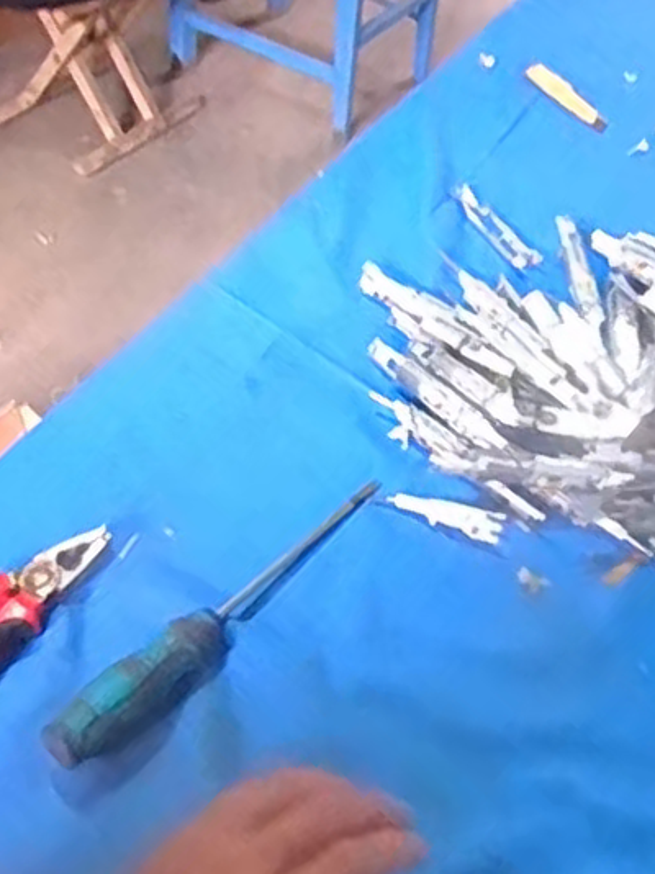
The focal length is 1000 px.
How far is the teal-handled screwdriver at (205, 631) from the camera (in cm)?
55.2
